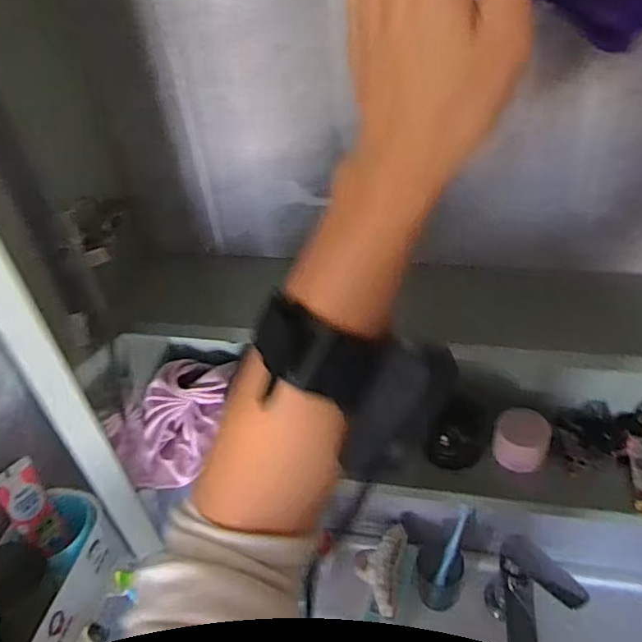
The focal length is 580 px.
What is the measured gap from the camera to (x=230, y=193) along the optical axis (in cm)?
53.1

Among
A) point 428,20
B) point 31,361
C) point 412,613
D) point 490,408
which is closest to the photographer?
point 428,20

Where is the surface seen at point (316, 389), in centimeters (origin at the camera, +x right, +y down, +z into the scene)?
(-0.2, 3.2, 27.0)

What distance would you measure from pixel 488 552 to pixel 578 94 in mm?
627

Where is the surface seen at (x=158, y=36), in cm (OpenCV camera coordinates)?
(-12.7, -22.2, 45.4)

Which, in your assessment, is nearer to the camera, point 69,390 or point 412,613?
point 69,390

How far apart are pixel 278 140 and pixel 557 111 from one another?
219mm

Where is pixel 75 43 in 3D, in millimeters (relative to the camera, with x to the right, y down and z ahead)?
(-194, -220, 462)

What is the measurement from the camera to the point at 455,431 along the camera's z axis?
55.0cm

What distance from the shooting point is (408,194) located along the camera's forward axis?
9.76 inches

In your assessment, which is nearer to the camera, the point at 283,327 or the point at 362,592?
the point at 283,327

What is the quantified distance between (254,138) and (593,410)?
42.7 centimetres

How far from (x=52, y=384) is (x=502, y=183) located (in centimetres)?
36.9

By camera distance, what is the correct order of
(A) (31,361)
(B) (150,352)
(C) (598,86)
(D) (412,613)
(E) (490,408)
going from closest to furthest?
(A) (31,361) → (C) (598,86) → (E) (490,408) → (B) (150,352) → (D) (412,613)

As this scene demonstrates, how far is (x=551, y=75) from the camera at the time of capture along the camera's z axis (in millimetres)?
417

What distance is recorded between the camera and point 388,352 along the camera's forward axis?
0.247 metres

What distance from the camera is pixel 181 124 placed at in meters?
0.501

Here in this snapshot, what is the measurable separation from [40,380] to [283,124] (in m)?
0.296

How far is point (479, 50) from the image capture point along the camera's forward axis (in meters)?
0.219

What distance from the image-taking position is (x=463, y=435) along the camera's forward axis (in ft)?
1.809

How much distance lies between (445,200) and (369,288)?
0.863ft

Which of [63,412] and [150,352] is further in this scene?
[150,352]

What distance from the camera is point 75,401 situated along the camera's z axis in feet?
0.925
